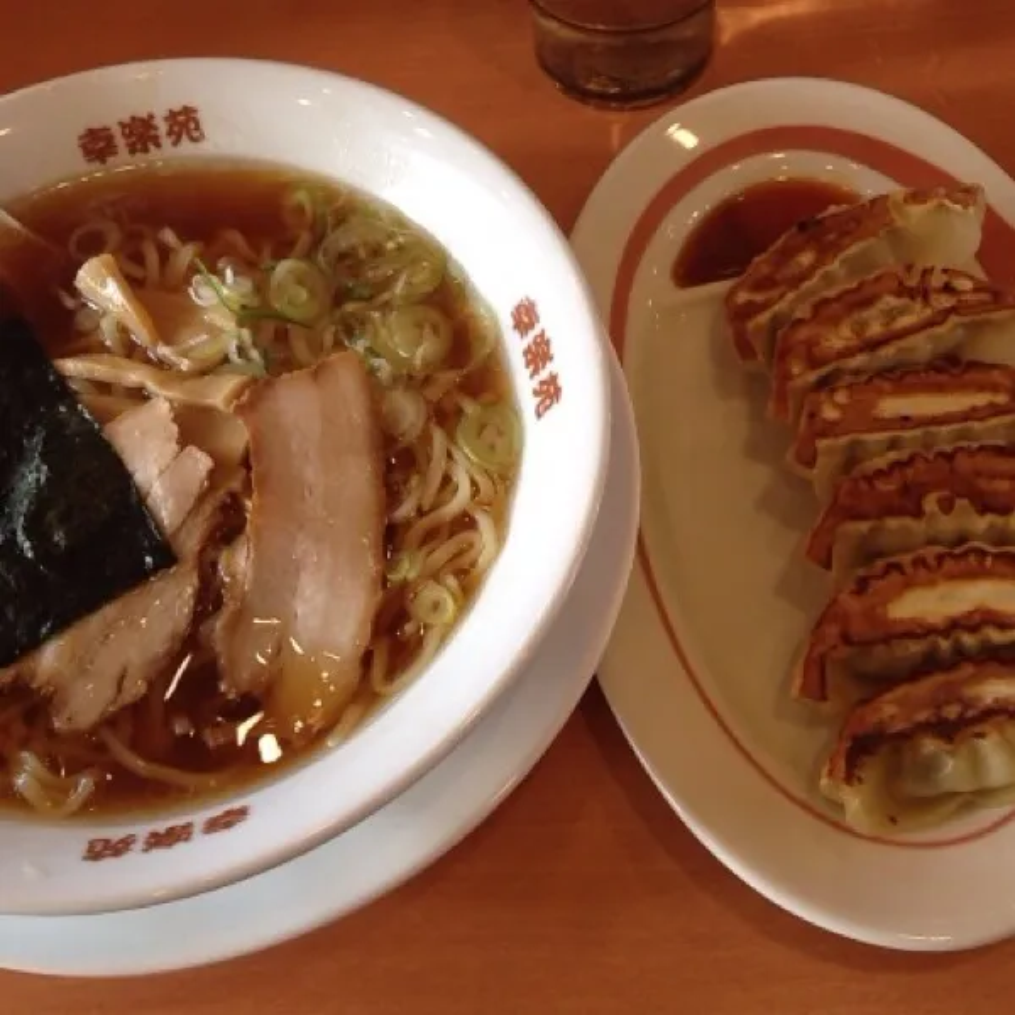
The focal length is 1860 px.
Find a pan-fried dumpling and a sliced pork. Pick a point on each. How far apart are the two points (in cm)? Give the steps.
Pan-fried dumpling: pixel (851, 256), depth ~ 50.4 cm
Sliced pork: pixel (307, 545), depth ~ 44.7 cm
Difference across the image ~ 16.1 cm
Depth difference = 50.4 - 44.7 = 5.7 cm
Total distance = sqrt(difference across the image**2 + depth difference**2) = sqrt(16.1**2 + 5.7**2) = 17.1 cm
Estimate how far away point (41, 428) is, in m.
0.451
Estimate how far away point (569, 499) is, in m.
0.407
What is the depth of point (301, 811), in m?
0.388
